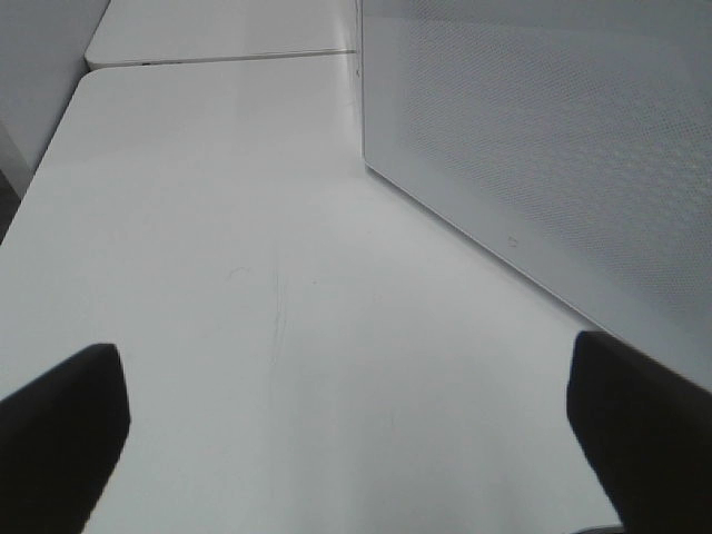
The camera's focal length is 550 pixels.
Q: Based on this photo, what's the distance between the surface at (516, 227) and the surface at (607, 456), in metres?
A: 0.324 metres
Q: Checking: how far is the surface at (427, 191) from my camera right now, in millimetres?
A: 483 millimetres
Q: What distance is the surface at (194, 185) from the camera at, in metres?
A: 0.541 metres
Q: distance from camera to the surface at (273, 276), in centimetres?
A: 46.0 centimetres
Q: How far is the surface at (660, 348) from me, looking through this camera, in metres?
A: 0.372 metres
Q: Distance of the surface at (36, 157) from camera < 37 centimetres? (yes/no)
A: No
